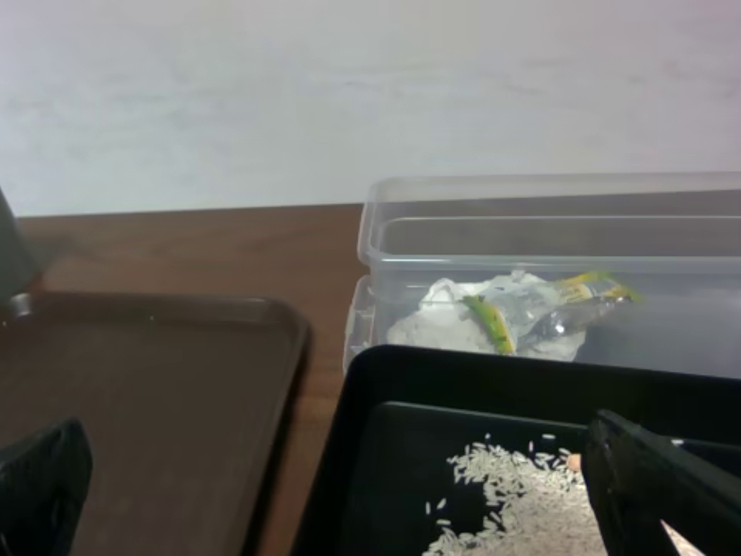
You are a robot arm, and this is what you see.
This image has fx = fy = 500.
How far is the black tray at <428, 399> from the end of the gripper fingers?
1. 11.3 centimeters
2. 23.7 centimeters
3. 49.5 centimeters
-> 2.
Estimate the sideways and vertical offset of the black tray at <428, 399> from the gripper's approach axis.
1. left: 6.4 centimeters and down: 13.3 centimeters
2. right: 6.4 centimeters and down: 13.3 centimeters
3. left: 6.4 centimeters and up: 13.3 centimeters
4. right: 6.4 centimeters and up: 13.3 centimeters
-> 2.
